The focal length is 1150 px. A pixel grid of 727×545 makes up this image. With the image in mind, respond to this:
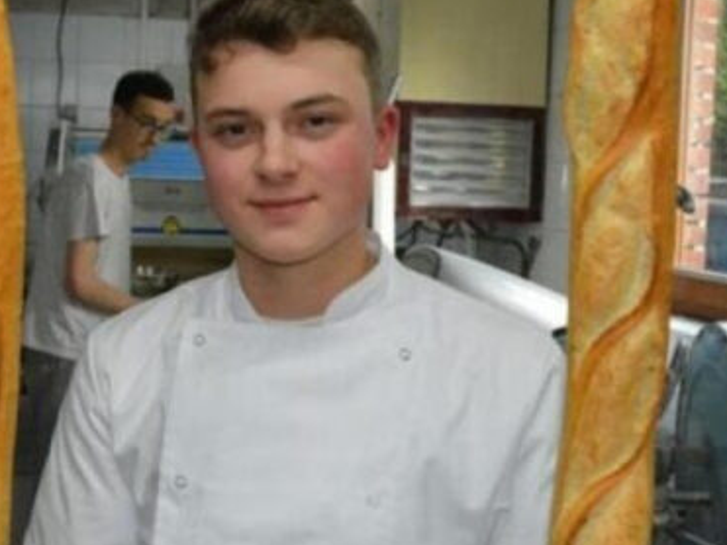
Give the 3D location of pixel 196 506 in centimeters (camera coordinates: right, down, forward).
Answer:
(-16, 23, 109)

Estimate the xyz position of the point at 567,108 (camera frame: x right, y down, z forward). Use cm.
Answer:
(16, -13, 91)

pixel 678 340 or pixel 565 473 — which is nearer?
pixel 565 473

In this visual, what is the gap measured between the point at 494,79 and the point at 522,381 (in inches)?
120

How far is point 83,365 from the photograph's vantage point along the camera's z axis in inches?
46.1

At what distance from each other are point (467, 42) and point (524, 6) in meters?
0.23

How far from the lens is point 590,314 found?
2.91 ft

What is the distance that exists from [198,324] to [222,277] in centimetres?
10

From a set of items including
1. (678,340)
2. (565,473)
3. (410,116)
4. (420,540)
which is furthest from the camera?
(410,116)

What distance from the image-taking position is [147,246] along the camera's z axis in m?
4.79

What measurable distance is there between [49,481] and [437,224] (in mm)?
3389

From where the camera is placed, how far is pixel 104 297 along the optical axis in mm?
3131

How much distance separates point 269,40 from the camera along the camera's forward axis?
1010mm

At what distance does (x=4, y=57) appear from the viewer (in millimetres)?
882

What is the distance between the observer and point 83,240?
3150 millimetres

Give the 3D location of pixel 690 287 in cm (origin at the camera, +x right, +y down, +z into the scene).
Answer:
(89, 4, 324)

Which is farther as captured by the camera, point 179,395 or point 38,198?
point 38,198

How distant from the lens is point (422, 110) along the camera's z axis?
3971mm

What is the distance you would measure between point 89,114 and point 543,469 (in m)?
4.43

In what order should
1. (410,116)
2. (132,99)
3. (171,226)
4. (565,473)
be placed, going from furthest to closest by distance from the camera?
(171,226) → (410,116) → (132,99) → (565,473)

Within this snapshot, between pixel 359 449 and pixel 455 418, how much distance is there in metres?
0.10

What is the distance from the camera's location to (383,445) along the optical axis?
3.55 ft
